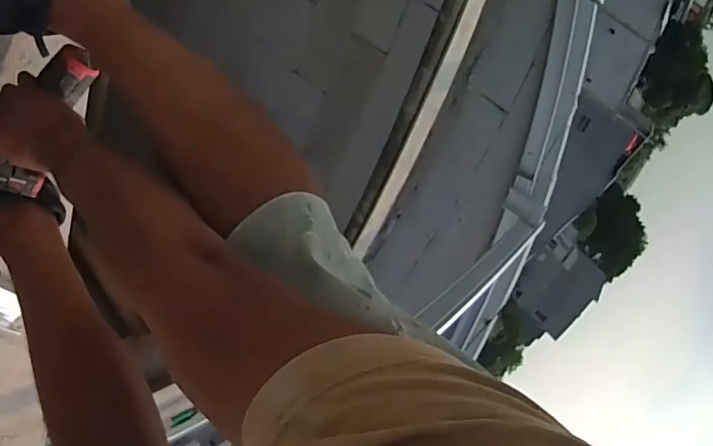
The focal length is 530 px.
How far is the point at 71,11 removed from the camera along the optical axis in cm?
39.6

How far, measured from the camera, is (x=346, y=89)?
6.992 feet

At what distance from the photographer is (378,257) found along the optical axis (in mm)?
2216

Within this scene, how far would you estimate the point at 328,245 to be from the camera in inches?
14.37

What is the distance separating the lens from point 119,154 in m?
0.38

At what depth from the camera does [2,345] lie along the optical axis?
0.76 m

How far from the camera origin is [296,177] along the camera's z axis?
403 mm

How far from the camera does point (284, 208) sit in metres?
0.37
